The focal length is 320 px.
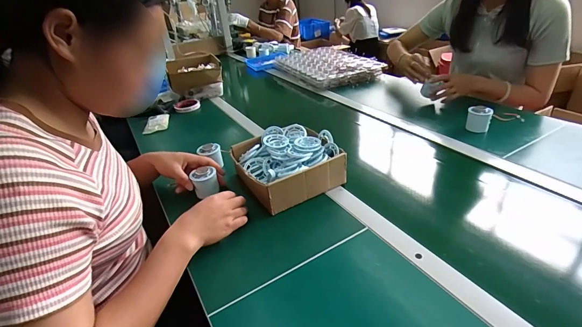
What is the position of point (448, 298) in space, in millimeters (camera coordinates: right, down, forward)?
(215, 184, 433)

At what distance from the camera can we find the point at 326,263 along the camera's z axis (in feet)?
1.65

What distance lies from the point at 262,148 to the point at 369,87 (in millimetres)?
800

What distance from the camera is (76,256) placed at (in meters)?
0.38

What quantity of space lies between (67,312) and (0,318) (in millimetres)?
58

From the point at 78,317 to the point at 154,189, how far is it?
1.268ft

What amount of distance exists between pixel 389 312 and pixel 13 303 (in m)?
0.44

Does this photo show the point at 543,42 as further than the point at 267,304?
Yes

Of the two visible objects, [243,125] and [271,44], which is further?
[271,44]

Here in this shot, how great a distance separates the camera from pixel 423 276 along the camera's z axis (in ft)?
1.53

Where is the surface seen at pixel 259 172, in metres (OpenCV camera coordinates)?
(-0.070, 0.021, 0.708)

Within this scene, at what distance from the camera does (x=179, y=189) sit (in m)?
0.68

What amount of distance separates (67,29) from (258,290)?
0.43m

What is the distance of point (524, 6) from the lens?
36.56 inches

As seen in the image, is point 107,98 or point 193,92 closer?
point 107,98

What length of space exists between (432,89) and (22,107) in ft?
3.37

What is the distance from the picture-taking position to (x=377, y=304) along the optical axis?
443mm

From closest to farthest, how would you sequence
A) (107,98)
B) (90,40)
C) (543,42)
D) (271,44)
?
(90,40)
(107,98)
(543,42)
(271,44)

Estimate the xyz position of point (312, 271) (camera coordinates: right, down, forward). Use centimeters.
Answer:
(3.3, 16.8, 49.5)

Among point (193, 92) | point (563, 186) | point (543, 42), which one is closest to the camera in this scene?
point (563, 186)

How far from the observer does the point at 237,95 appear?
287.1 cm

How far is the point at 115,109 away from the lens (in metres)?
0.52

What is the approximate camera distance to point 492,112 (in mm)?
823
